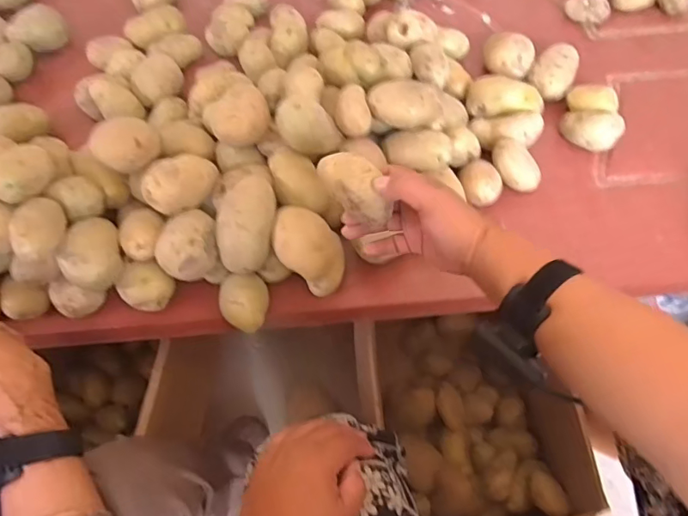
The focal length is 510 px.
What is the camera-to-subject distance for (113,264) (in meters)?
0.564

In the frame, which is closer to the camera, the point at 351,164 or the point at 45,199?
the point at 351,164

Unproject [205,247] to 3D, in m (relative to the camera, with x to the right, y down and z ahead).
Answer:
(-0.145, -0.010, 0.556)

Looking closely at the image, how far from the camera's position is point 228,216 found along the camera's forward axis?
55.0 centimetres

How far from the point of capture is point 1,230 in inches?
20.91

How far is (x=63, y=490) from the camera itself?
402mm

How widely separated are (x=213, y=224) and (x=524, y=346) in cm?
34.9

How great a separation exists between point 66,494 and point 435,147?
0.478m

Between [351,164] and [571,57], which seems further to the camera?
[571,57]

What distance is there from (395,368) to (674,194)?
537mm

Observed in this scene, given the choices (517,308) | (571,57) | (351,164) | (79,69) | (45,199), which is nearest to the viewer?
(517,308)

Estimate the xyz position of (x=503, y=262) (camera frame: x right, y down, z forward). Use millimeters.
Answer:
(128, 4, 403)

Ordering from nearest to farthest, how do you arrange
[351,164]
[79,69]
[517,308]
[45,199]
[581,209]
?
[517,308], [351,164], [45,199], [581,209], [79,69]

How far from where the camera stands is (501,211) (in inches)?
24.98

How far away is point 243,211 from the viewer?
21.32 inches

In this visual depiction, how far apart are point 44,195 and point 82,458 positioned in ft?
0.912

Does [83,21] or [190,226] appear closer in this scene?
[190,226]

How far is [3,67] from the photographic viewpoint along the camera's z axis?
0.796m

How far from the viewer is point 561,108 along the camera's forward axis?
70.9 cm

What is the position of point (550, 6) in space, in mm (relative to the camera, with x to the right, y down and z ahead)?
(334, -406, 834)

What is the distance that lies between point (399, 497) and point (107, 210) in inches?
17.84

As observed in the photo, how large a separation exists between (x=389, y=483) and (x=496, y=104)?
488mm

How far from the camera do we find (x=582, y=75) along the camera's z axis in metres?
0.765
